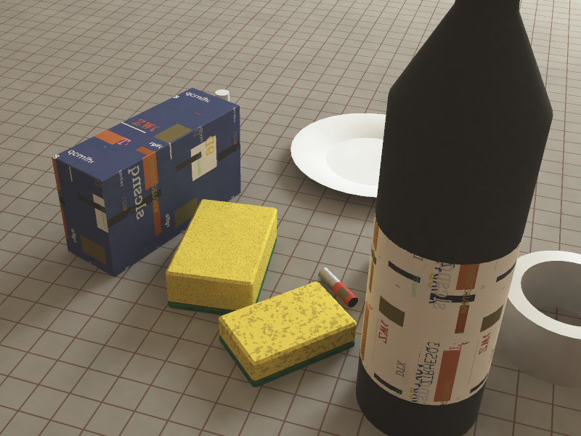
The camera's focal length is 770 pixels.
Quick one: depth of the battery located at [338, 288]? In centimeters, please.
around 63.0 cm
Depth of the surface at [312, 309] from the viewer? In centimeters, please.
around 58.3 cm
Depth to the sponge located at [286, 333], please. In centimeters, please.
around 56.2 cm
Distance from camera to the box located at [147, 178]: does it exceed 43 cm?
yes
